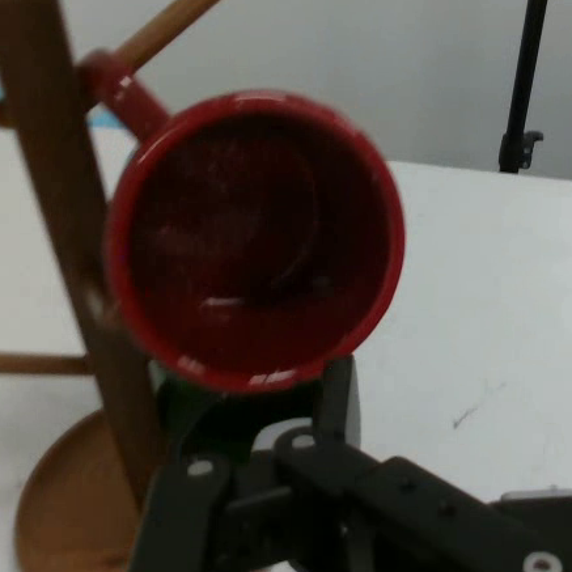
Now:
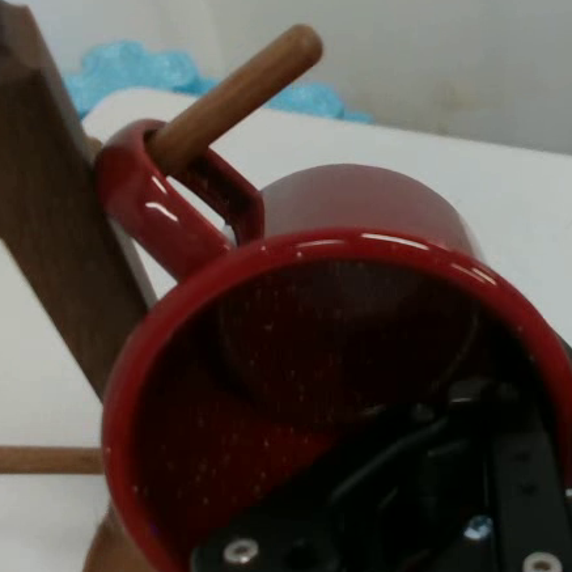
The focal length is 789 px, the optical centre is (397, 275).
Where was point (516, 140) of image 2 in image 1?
hidden
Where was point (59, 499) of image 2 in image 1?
out of view
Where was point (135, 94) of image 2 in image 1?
hidden
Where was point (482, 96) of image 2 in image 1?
hidden
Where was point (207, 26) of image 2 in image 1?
hidden
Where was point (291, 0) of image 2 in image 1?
hidden
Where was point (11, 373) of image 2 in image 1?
out of view
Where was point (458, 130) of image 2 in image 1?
hidden
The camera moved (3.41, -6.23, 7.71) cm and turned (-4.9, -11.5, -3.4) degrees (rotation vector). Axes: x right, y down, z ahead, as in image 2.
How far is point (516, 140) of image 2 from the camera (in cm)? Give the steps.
Same point in image 1: hidden, so can't triangulate
Depth ~ 109.9 cm
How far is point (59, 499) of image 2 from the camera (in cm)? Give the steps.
Same point in image 1: out of view, so can't triangulate
Depth ~ 42.6 cm
